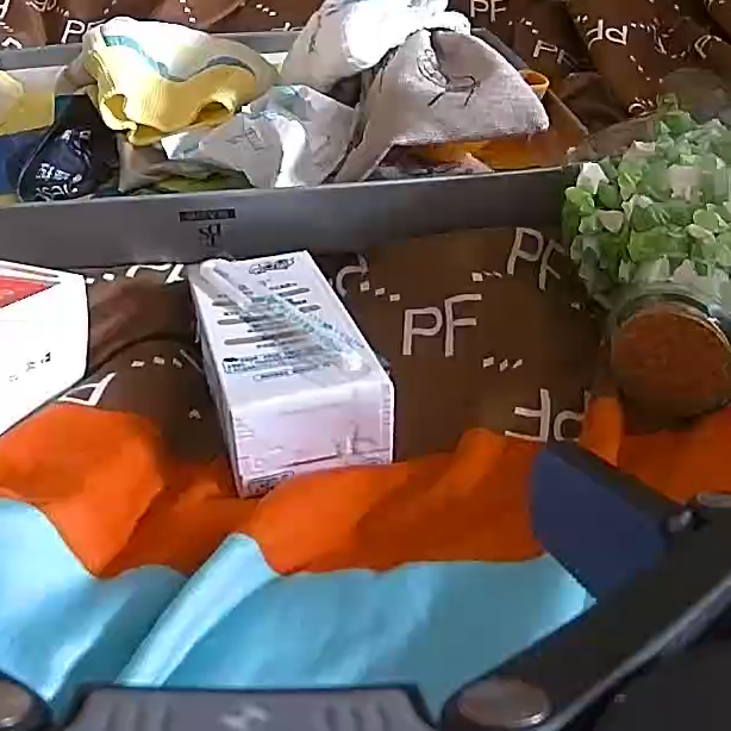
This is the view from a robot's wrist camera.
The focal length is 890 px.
Looking at this photo, which side of the white sock at (x=374, y=8) holds the yellow sock at (x=170, y=86), left or right? Answer: left
Is the right half of the image free of the part of the shallow grey tray at (x=236, y=220)? Answer: yes
Is the shallow grey tray at (x=236, y=220) closer to the image's left edge than to its right edge? Answer: yes
